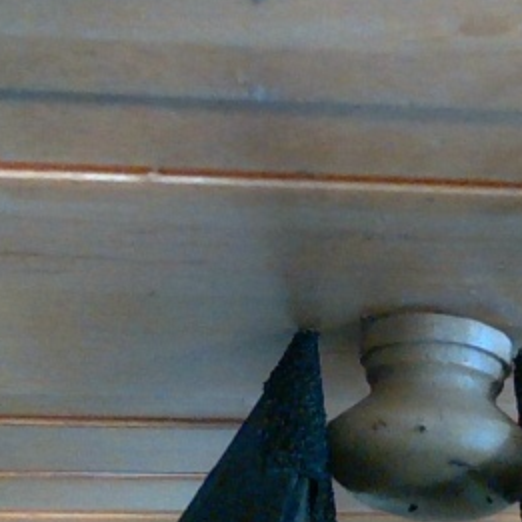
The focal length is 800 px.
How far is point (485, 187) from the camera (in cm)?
6.8
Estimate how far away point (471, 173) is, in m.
0.067
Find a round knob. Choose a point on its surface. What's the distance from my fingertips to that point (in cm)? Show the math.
Where the fingertips would meet: at (402, 363), depth ≈ 10.0 cm
Round knob: at (425, 449), depth ≈ 8.0 cm
Ahead = object depth - fingertip depth = 8.0 - 10.0 = -2.0 cm
Right of the fingertips ≈ 0.1 cm
Down from the fingertips ≈ 0.4 cm
Distance = √(ahead² + right² + down²) = √((-2.0)² + 0.1² + 0.4²) = 2.0 cm
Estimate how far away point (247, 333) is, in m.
0.093
